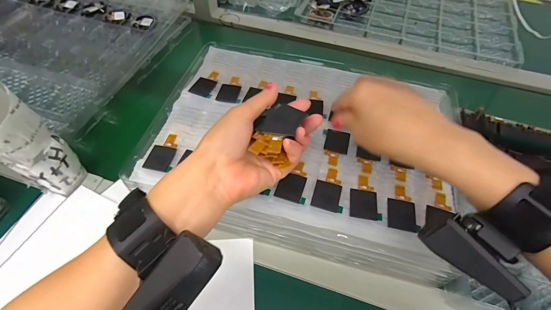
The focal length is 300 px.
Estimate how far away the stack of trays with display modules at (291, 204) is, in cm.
39.3
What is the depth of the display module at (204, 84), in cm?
41.2
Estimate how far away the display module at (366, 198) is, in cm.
31.3
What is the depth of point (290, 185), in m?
0.319
